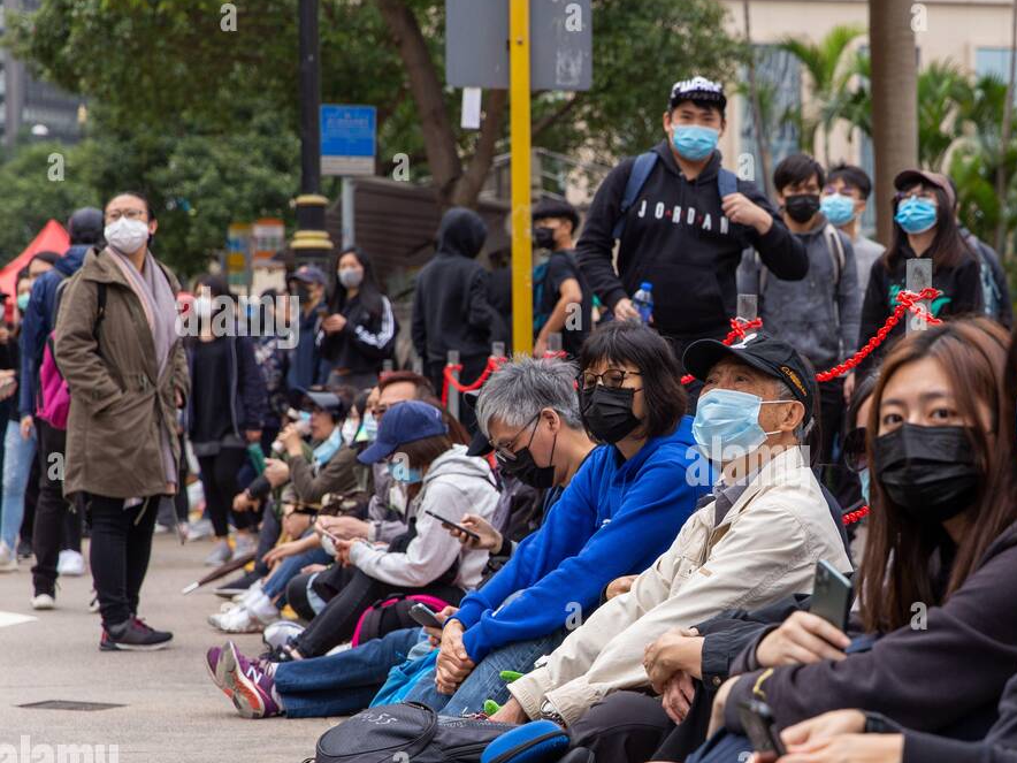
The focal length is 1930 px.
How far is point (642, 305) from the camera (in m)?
8.38
